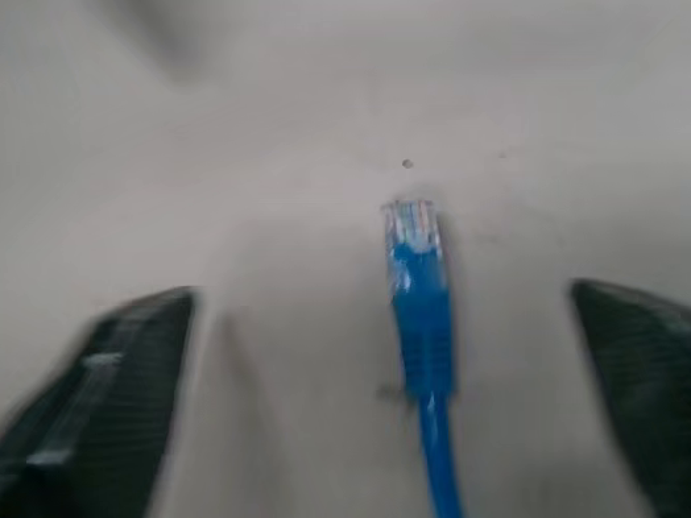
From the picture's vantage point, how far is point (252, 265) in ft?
0.398

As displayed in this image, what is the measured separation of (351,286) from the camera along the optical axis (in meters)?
0.119

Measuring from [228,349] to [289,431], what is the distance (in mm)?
22

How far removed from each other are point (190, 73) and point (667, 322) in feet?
0.416

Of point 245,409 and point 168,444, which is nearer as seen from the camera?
point 168,444

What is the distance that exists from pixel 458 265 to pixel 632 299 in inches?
1.66

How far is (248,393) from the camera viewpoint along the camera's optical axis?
11.0 cm

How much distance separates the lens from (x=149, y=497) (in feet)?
0.252

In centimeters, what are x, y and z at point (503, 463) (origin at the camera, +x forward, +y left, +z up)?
(10.2, -3.0, -4.0)

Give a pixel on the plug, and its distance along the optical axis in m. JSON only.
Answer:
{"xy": [416, 226], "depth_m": 0.114}

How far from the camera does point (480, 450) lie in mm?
104

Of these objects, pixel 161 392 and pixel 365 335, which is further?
pixel 365 335

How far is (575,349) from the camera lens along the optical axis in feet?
0.358

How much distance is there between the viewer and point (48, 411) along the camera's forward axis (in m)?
0.061

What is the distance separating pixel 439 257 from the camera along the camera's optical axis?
0.363 ft

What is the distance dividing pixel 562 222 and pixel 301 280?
6.2 cm

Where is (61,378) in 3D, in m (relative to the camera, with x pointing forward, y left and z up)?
(0.065, 0.036, -0.015)

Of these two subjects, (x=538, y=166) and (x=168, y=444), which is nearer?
(x=168, y=444)
